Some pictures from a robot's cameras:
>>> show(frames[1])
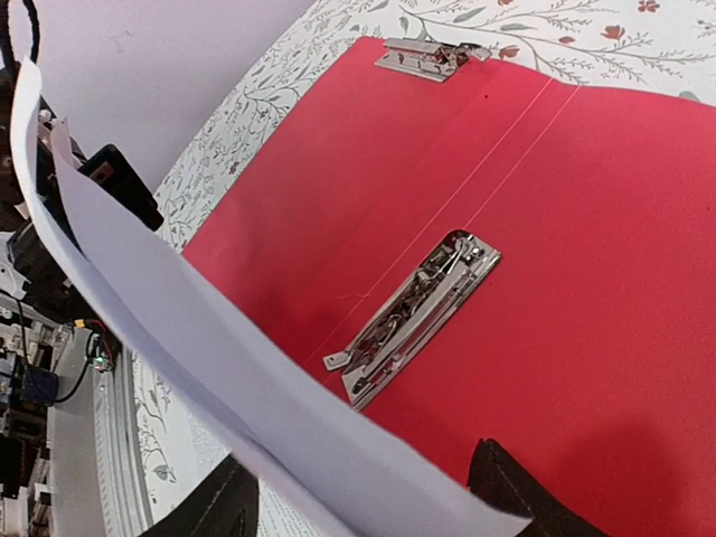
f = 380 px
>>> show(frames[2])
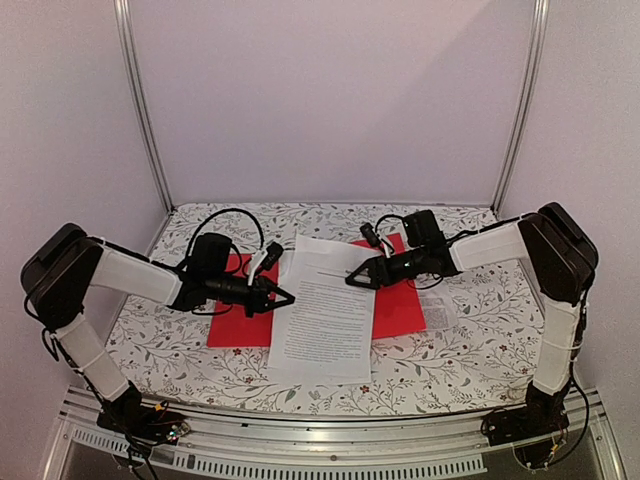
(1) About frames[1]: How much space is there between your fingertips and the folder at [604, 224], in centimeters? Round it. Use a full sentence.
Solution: The Euclidean distance from the gripper fingertips to the folder at [604, 224] is 13cm.
